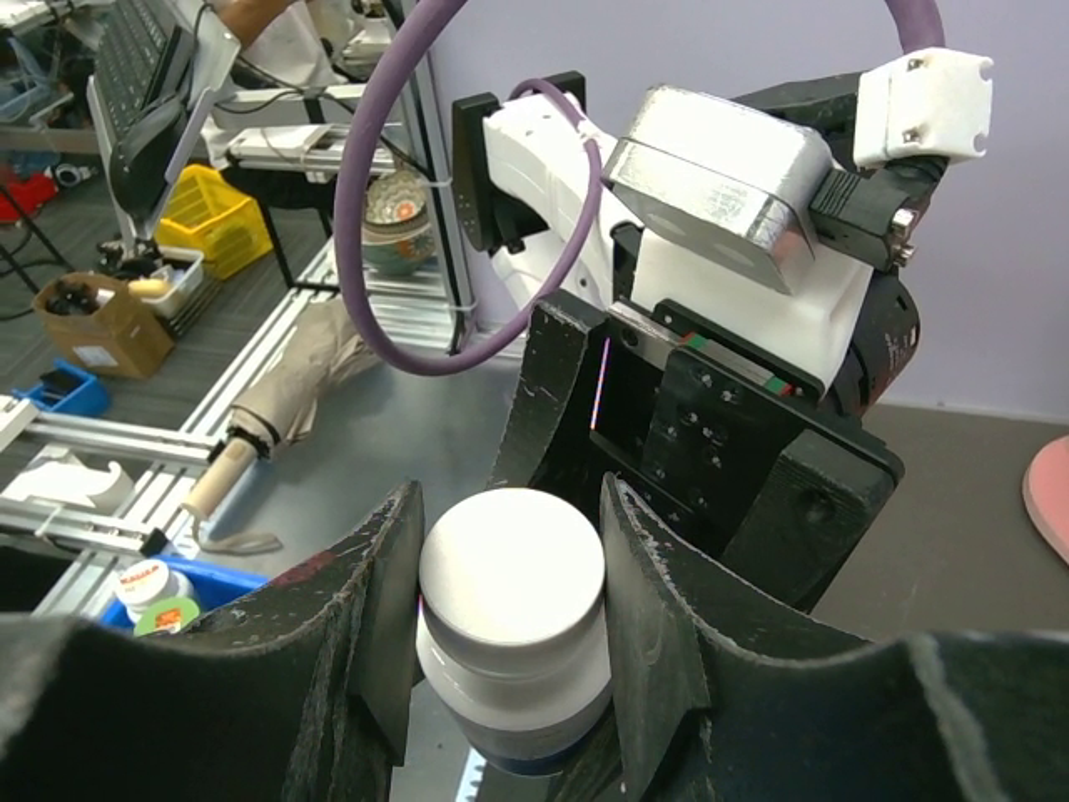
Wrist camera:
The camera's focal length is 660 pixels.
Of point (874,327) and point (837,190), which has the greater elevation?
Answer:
The one that's higher is point (837,190).
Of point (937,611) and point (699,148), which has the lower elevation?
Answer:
The one that's lower is point (937,611).
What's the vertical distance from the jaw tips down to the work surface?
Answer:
To bring its tips level with the work surface, the hand must descend 0.445 m.
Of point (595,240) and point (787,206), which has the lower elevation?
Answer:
Of point (595,240) and point (787,206), point (595,240) is lower.
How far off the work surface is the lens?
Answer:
The lens's height over the work surface is 0.568 m.
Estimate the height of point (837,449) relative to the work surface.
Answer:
Point (837,449) is 0.451 m above the work surface.
